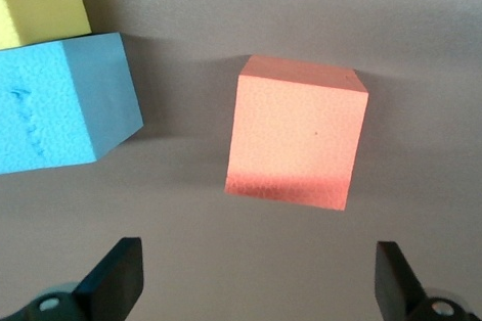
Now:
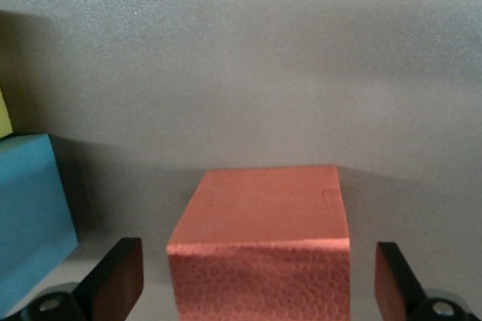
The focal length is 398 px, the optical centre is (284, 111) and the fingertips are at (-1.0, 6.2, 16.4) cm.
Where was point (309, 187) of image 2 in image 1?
[335, 73]
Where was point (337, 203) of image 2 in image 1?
[357, 82]
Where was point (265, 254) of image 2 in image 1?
[308, 94]
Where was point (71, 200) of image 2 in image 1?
[137, 89]
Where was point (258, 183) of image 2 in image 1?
[296, 65]
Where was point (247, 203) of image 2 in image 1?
[290, 70]
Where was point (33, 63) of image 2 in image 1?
out of view
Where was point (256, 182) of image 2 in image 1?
[294, 64]
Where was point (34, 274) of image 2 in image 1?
[118, 137]
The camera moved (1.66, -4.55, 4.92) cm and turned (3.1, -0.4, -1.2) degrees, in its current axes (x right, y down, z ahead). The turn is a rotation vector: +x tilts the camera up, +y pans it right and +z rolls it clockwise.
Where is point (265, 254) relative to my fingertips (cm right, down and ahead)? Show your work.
Same point in image 1: (308, 94)
Lens distortion: small
With the camera's turn undone = (308, 94) rotated by (-3.1, 0.4, 1.2) degrees = (311, 116)
Shift in y = 116 - 254 = -138 px
Pixels from centre = 116 - 111 = 5 px
Depth = (focal length × move down - pixels from centre × move ahead) / shift = (398 × (-4.55) - 5 × 4.92) / (-138) = (-1810.9 - 24.6) / (-138) = -1835.5 / (-138) = 13.3 cm
Right of the camera = (x - centre x) × depth / focal length = (265 - 284) × 13.3 / 398 = -0.6 cm
Down from the camera = (y - centre y) × depth / focal length = (254 - 111) × 13.3 / 398 = 4.8 cm
Offset = (right, down, depth) - fingertips = (-0.6, 4.8, 13.3) - (-1.0, 6.2, 16.4) = (0.4, -1.4, -3.1) cm
Between the fingers? maybe
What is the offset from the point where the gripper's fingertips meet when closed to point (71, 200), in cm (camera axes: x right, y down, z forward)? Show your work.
Same point in image 1: (137, 89)
Lens distortion: small
With the camera's turn undone = (137, 89) rotated by (-3.1, 0.4, 1.2) degrees = (141, 108)
Shift in y = 108 - 200 = -92 px
Pixels from centre = 108 - 111 = -3 px
Depth = (focal length × move down - pixels from centre × move ahead) / shift = (398 × (-4.55) - (-3) × 4.92) / (-92) = (-1810.9 - (-14.76)) / (-92) = -1796.14 / (-92) = 19.5 cm
Right of the camera = (x - centre x) × depth / focal length = (71 - 284) × 19.5 / 398 = -10.4 cm
Down from the camera = (y - centre y) × depth / focal length = (200 - 111) × 19.5 / 398 = 4.4 cm
Offset = (right, down, depth) - fingertips = (-10.4, 4.4, 19.5) - (-1.0, 6.2, 16.4) = (-9.4, -1.8, 3.1) cm
Between the fingers? no
